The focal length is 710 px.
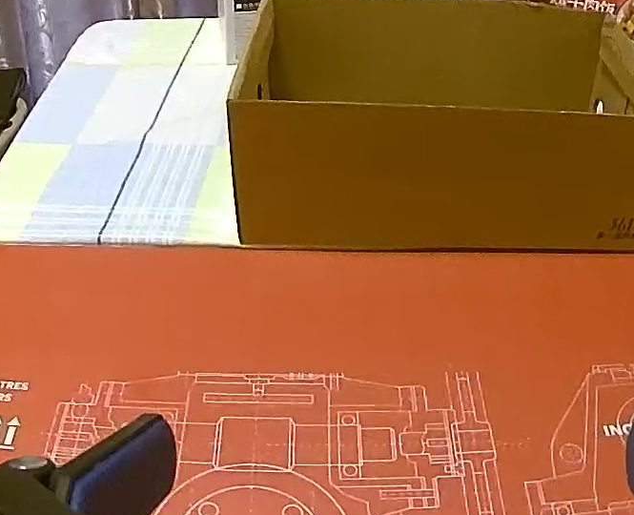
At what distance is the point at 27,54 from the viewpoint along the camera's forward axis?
69.77 inches

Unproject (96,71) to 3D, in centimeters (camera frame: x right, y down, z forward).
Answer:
(-26.0, -21.4, 78.3)

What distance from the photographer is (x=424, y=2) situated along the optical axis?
2.046 feet

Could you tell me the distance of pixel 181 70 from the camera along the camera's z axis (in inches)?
30.72

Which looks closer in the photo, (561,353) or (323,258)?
(561,353)

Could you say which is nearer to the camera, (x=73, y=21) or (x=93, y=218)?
(x=93, y=218)

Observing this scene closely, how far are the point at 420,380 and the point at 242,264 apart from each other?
0.168 metres

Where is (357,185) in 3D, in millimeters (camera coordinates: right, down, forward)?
(29, -52, 509)

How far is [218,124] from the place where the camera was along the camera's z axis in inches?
27.22

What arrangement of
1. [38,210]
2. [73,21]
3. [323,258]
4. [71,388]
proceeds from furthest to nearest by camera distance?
[73,21]
[38,210]
[323,258]
[71,388]

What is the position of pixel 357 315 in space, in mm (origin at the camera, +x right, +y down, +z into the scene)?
(29, 41, 501)

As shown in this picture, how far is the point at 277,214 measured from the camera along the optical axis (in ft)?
1.747

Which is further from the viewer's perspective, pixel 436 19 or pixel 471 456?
pixel 436 19

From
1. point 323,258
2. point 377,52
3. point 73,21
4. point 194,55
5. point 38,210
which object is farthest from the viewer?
point 73,21

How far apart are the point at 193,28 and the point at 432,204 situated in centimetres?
49.5

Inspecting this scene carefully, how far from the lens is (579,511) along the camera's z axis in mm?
371

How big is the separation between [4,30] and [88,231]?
1.452 metres

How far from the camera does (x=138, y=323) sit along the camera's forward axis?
0.495m

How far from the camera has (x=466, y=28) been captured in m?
0.637

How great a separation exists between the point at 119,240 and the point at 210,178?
105mm

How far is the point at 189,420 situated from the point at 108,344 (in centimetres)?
9.1

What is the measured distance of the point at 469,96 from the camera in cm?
68.5

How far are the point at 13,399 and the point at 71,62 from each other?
0.494m
